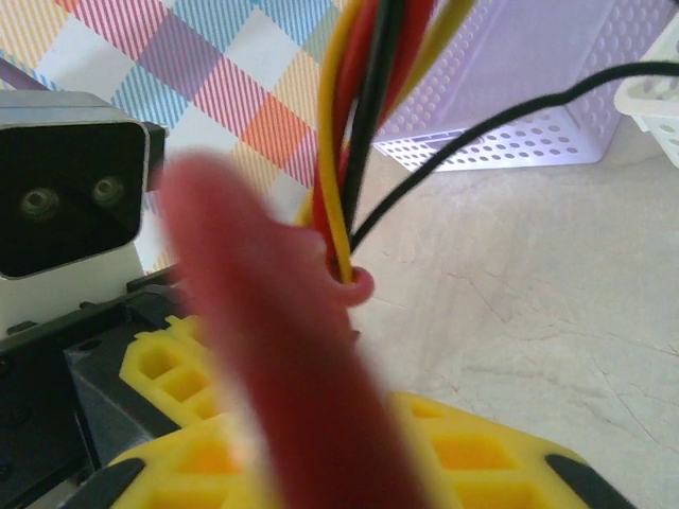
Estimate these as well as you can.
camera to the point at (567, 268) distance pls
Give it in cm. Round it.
31 cm
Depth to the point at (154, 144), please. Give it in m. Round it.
0.13 m
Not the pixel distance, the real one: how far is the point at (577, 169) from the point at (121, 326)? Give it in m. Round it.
0.36 m
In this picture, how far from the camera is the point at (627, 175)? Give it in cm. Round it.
31 cm
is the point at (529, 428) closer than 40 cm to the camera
Yes
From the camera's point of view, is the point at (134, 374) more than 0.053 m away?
Yes
